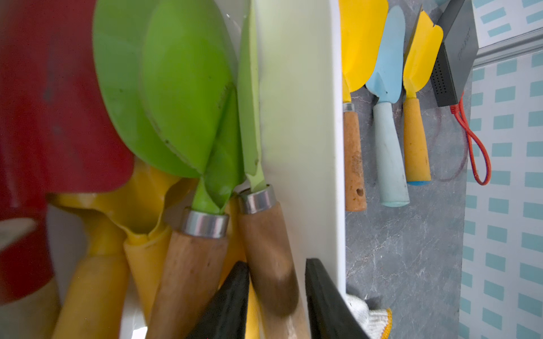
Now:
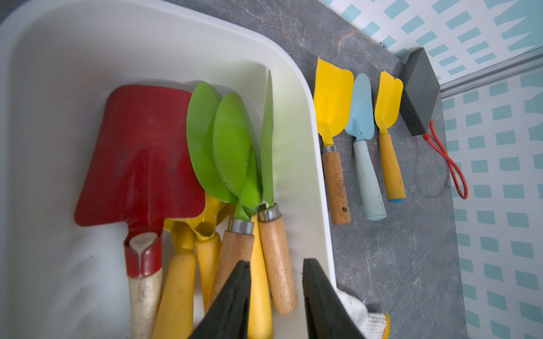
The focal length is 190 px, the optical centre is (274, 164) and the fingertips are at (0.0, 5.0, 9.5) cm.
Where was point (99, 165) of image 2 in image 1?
out of view
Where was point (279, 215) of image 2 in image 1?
[276, 203]
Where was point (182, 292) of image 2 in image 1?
[89, 329]
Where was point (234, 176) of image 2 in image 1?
[189, 133]
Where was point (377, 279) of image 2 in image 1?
[382, 272]
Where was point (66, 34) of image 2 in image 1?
out of view
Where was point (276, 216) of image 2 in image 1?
[270, 204]
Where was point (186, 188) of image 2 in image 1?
[92, 141]
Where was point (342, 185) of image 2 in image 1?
[358, 158]
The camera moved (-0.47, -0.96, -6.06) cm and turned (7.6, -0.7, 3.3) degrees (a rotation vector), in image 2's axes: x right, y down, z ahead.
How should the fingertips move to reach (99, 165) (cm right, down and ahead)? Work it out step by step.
Same point in image 1: out of view, so can't triangulate
Depth by eye: about 11.7 cm
Right of the camera = (x - centre x) * depth / focal length = (99 - 274) * 11.7 / 190 = -10.8 cm
Down from the camera = (y - centre y) * depth / focal length = (165 - 164) * 11.7 / 190 = 0.1 cm
Offset = (right, down, depth) - fingertips = (-10.8, 0.1, 11.7) - (0.0, 5.0, 9.5) = (-10.8, -4.9, 2.2) cm
Between the fingers? no
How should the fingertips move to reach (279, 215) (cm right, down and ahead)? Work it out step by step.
Same point in image 1: (276, 203)
Lens distortion: small, but non-square pixels can throw off triangulation
Depth by eye: about 15.1 cm
Right of the camera: about 0.5 cm
Down from the camera: about 3.8 cm
Offset = (right, down, depth) - fingertips = (0.5, 3.8, 15.1) - (0.0, 5.0, 9.5) = (0.5, -1.2, 5.6) cm
Between the fingers? no
